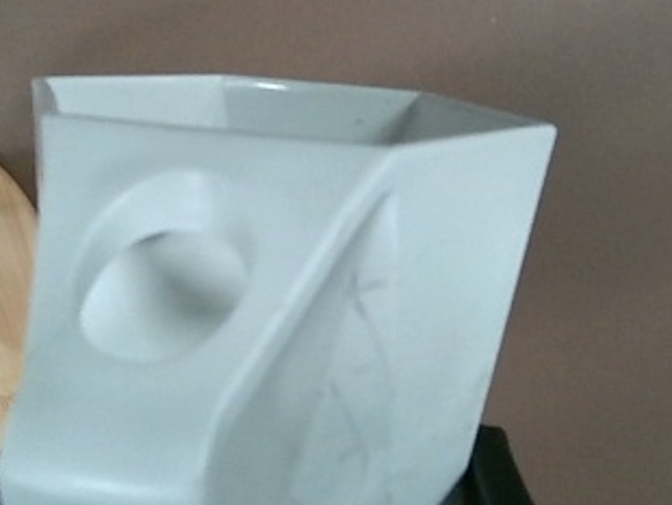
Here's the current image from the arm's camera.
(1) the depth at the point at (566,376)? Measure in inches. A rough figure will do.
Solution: 16 in
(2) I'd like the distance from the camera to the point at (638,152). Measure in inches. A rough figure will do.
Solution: 16 in
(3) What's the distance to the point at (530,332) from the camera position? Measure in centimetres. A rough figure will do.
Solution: 41 cm
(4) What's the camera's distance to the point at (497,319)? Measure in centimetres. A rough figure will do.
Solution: 13 cm
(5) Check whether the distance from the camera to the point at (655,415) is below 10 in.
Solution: nope
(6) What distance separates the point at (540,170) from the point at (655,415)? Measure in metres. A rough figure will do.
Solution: 0.34 m
